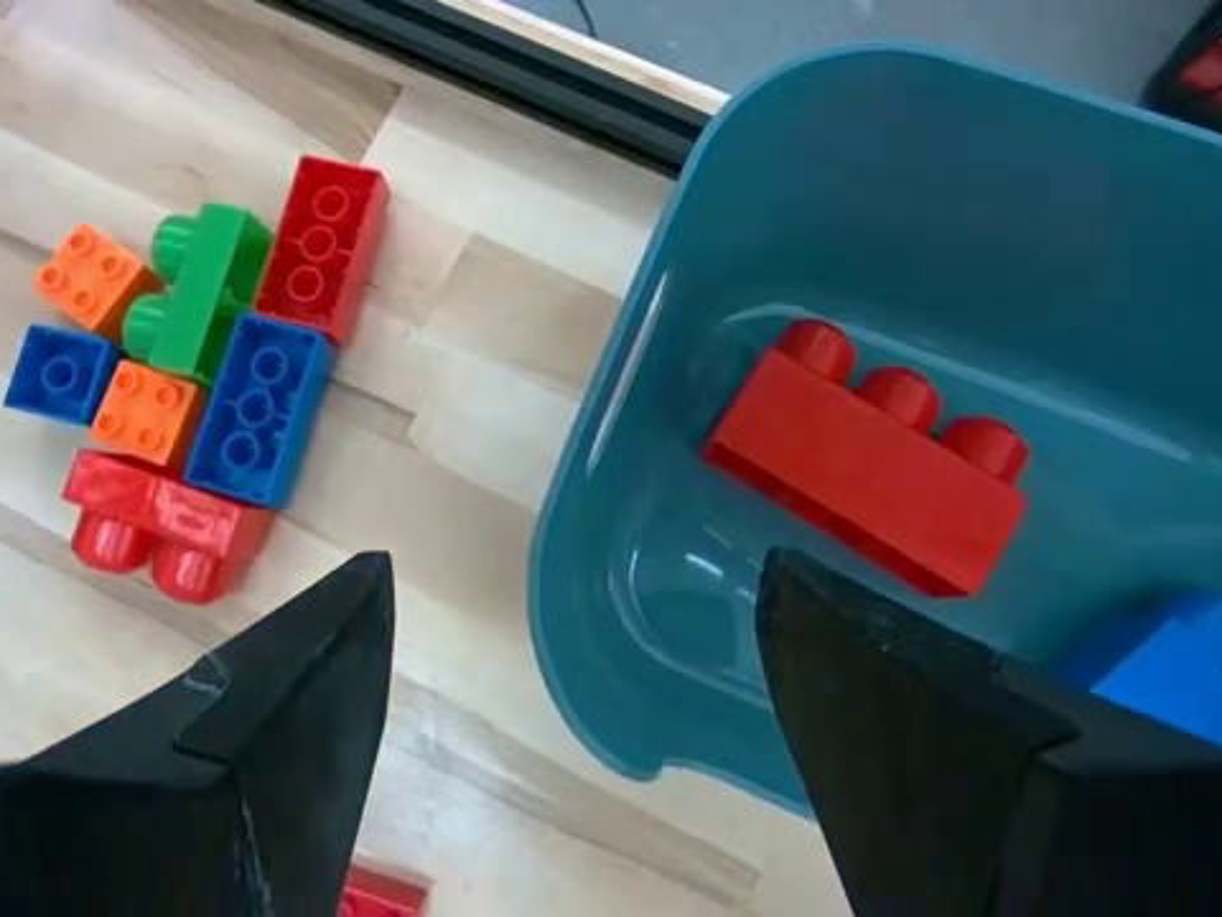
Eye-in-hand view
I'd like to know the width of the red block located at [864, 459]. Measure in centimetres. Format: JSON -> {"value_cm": 5.9}
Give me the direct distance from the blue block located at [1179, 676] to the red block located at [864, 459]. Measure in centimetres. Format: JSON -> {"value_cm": 11.5}
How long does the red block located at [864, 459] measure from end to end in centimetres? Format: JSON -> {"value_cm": 9.7}
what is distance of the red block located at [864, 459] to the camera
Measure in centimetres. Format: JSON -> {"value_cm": 26.4}
